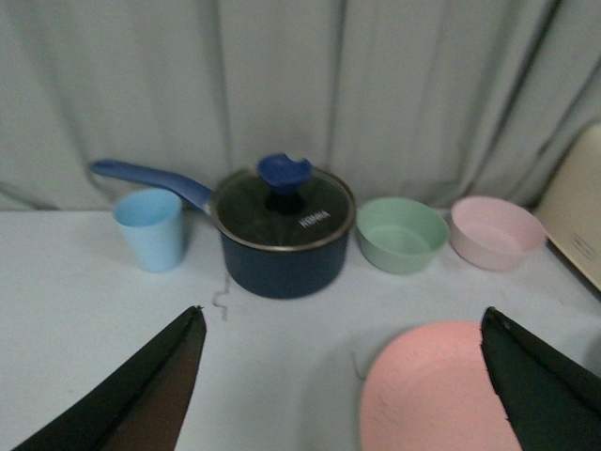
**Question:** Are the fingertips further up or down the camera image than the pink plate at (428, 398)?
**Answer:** The fingertips are further up in the camera image.

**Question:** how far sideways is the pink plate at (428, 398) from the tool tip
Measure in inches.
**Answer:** 4.3 inches to the right.

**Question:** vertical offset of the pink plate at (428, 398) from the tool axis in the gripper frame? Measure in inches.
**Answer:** Jog 9.4 inches down.

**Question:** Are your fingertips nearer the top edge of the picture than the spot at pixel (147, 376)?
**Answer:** Yes.

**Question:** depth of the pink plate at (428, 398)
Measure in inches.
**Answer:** The camera is 13.6 inches from the pink plate at (428, 398).

